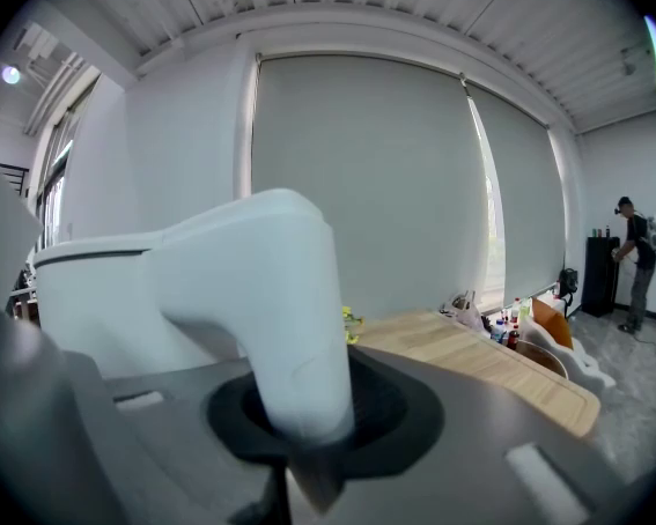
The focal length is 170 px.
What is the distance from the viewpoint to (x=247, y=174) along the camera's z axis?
84.5 centimetres

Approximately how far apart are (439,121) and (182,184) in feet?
5.705

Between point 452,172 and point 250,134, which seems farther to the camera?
point 452,172

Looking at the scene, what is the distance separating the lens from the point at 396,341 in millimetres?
554

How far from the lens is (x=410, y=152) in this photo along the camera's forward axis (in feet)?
3.116

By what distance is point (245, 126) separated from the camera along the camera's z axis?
79.0cm

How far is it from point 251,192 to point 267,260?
100.7cm

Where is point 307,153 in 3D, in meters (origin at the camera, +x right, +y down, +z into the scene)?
(-0.121, -0.628, 0.898)

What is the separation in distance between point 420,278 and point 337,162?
2.881 ft

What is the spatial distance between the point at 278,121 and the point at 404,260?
45.45 inches

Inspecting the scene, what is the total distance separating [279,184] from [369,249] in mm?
629

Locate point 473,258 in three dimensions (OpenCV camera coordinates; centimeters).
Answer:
(108.8, -2.5, 107.7)

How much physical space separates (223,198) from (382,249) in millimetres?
888

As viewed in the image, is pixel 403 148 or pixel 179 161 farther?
pixel 403 148

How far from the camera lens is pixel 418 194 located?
3.221ft

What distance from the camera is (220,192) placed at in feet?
2.395

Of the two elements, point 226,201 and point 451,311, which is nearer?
point 226,201

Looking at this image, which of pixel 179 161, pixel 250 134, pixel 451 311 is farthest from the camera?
pixel 451 311

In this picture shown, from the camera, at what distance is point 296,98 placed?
2.814 feet

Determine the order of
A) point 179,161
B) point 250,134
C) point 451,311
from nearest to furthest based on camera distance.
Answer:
point 179,161
point 250,134
point 451,311

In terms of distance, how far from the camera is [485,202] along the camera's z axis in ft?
3.412

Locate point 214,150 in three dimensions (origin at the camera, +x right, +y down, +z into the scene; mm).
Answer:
(-583, -570, 707)

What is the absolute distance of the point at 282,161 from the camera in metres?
0.889
